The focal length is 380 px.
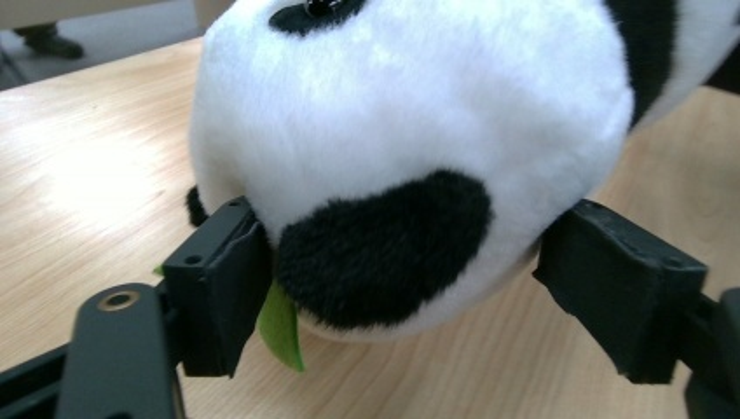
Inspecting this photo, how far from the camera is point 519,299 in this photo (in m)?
0.197

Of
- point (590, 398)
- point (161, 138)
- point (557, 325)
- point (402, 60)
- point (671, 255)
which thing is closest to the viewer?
point (671, 255)

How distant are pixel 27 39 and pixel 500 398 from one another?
2.162 m

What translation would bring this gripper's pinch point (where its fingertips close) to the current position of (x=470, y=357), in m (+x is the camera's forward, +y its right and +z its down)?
(0.059, 0.035, 0.065)

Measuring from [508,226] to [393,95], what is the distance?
4.4 centimetres

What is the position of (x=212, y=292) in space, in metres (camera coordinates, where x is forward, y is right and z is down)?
(0.068, -0.028, 0.015)

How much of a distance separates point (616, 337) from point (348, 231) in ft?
0.201

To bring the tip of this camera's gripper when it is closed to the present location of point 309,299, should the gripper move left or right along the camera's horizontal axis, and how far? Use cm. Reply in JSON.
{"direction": "left", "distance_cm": 2.6}

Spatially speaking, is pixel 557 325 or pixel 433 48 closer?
pixel 433 48

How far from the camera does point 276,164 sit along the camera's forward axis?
0.310 ft

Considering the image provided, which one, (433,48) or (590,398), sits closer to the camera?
(433,48)

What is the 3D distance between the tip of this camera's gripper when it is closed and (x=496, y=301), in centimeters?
10.9

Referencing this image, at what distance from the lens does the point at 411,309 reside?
100 millimetres

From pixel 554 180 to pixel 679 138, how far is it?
1.133 feet

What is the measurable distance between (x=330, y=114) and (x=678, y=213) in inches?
11.10

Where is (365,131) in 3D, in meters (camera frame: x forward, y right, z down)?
(0.089, -0.001, -0.018)

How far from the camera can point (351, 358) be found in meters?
0.166

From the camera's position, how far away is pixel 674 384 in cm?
17.0

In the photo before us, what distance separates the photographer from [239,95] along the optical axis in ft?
0.307

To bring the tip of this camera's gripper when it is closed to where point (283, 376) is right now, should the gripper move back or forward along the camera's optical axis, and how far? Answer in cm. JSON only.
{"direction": "forward", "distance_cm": 4.6}

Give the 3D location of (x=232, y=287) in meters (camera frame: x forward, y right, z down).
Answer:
(0.075, -0.027, 0.015)

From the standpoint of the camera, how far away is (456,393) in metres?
0.159

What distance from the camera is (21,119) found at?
0.876 ft

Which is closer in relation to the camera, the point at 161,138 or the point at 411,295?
the point at 411,295

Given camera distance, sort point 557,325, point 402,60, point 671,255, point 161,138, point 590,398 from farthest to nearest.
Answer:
point 161,138 > point 557,325 > point 590,398 > point 402,60 > point 671,255

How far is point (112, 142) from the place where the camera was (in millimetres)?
259

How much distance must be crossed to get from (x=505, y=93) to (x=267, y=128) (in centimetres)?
5.6
